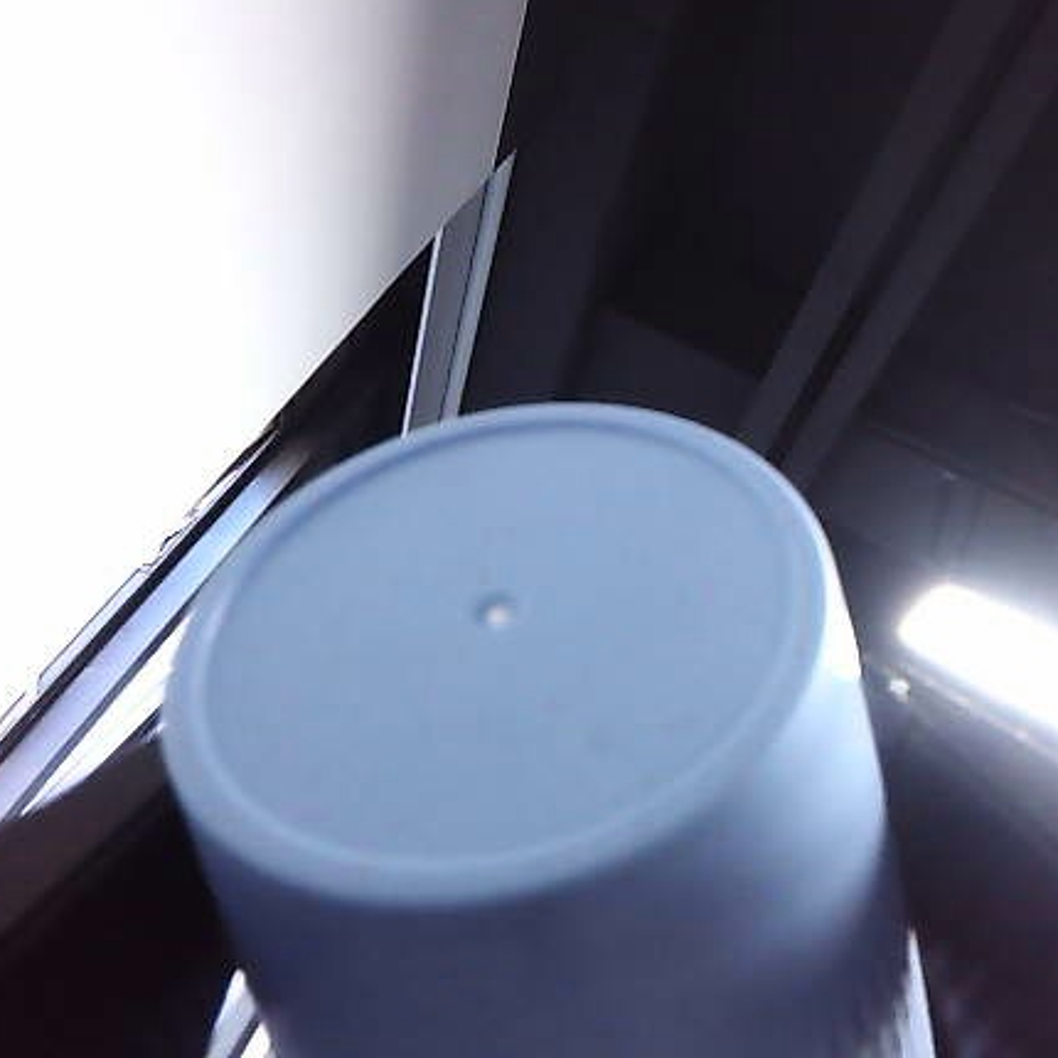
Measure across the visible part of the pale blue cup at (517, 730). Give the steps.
Physical span ≈ 5.7 cm
Endpoints: (163, 730), (869, 730)
Span in pixels = 869 - 163 = 706 px
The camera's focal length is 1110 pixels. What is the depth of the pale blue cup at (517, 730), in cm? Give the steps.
Distance = focal length * physical span / span in pixels = 1110 * 5.7 / 706 = 9.0 cm
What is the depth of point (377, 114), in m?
1.55
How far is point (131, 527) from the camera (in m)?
1.51
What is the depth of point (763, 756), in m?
0.08
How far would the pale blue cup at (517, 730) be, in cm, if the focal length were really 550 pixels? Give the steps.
Distance = focal length * physical span / span in pixels = 550 * 5.7 / 706 = 4.4 cm
